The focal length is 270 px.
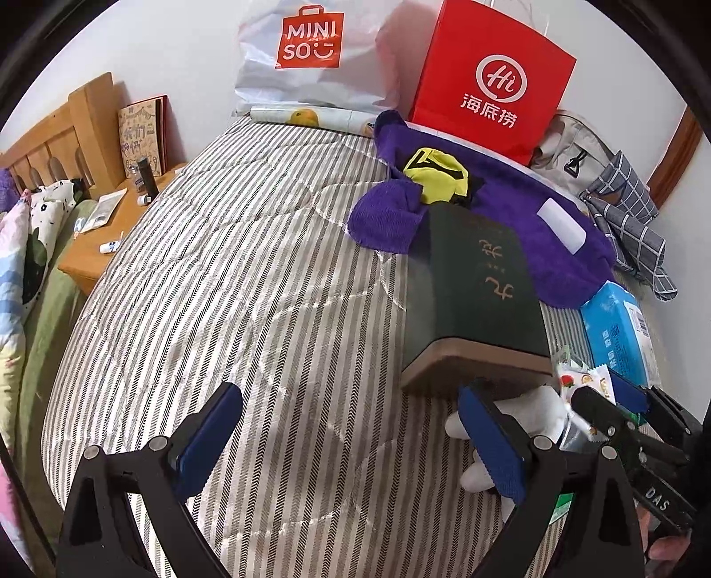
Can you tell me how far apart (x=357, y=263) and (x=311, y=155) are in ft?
0.579

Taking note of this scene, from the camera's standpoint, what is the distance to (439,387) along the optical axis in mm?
148

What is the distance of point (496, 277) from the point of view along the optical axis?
144 mm

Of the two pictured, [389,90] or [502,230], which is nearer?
[502,230]

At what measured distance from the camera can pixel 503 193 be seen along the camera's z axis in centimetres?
31.3

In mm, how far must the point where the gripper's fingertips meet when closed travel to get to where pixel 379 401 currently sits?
42

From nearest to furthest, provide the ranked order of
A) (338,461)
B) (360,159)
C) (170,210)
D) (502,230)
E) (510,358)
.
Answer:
(510,358) → (338,461) → (502,230) → (170,210) → (360,159)

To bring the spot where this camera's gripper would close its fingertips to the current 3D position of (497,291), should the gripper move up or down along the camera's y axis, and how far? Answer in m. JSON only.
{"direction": "up", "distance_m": 0.044}

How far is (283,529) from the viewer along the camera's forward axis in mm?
114

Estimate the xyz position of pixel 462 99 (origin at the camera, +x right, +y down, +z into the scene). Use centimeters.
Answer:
(17.2, -32.4, 30.5)

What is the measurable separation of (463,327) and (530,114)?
1.421 ft

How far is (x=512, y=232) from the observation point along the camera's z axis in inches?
6.90

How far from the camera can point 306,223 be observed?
9.06 inches

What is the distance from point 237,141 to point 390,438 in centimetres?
38.2

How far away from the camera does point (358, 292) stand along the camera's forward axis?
7.94 inches

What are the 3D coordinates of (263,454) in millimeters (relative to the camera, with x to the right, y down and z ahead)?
(-51, 83, 135)

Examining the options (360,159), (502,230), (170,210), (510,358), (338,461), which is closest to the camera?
(510,358)

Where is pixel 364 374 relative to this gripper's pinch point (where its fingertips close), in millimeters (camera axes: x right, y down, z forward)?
(9, 6, 39)

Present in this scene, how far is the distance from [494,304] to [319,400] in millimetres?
115

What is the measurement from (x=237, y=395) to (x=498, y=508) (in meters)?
0.184

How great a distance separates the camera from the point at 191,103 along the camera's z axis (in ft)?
1.344

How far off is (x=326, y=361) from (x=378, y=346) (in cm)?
3.7

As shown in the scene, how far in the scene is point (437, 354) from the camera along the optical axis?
11.9 cm

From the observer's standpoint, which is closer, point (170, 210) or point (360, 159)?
point (170, 210)

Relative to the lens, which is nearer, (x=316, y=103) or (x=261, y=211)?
(x=261, y=211)

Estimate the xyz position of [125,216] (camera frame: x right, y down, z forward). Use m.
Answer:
(-0.492, -0.202, 0.420)

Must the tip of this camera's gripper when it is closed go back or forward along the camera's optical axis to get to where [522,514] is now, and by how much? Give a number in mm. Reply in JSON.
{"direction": "back", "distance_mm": 89}
